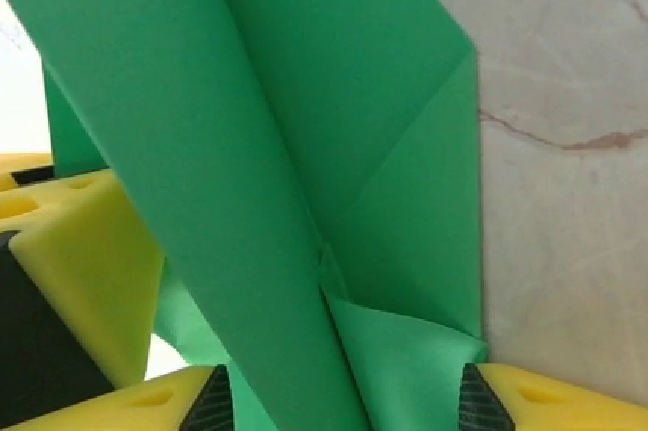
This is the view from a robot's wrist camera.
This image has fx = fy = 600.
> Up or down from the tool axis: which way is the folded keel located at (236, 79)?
up
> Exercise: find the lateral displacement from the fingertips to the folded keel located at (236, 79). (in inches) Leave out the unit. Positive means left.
+0.7
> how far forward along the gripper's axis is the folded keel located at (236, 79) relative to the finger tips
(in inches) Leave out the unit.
1.3
